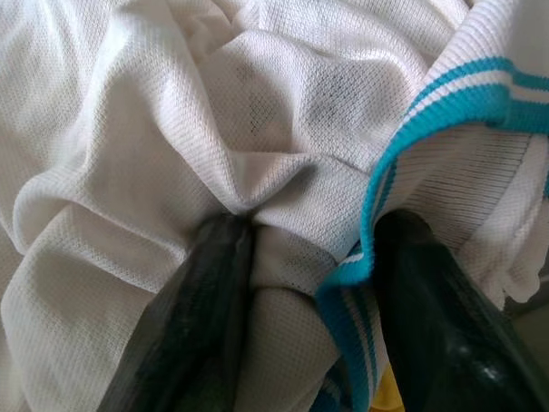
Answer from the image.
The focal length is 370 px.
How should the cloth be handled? Pinch a fold gently and lift slowly so the knit doesn't snag or stretch.
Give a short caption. Gripper on crumpled knit fabric
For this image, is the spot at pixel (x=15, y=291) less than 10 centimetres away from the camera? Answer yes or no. yes
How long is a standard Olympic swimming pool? An Olympic swimming pool is 50 metres long.
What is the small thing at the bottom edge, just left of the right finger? It's a small patch of something yellow, mostly hidden from view.
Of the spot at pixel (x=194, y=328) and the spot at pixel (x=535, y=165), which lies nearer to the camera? the spot at pixel (x=194, y=328)
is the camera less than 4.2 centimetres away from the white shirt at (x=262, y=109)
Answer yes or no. no
